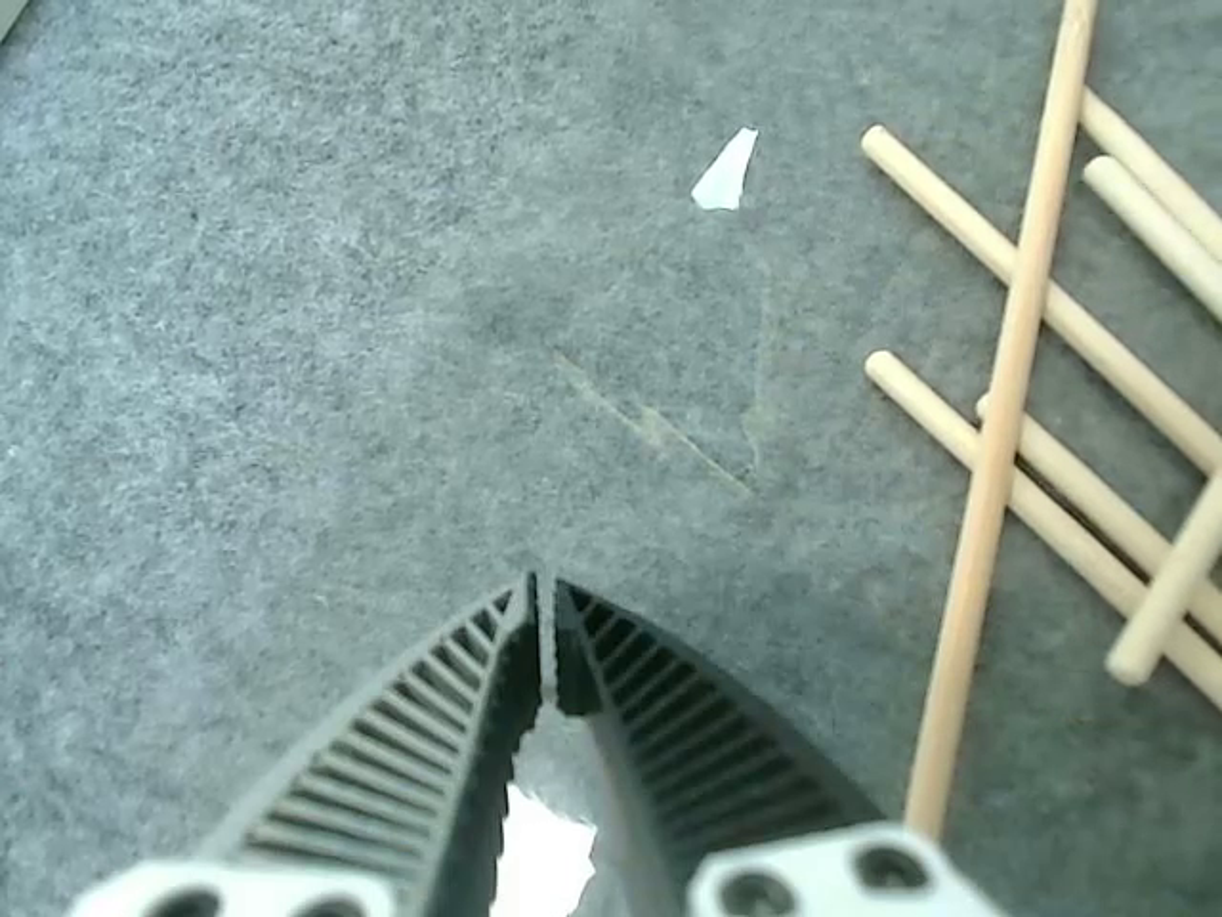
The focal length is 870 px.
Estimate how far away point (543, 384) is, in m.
0.151
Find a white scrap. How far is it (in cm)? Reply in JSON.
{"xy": [728, 167], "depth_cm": 15.1}
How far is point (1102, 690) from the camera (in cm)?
13.4
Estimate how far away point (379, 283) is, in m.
0.158
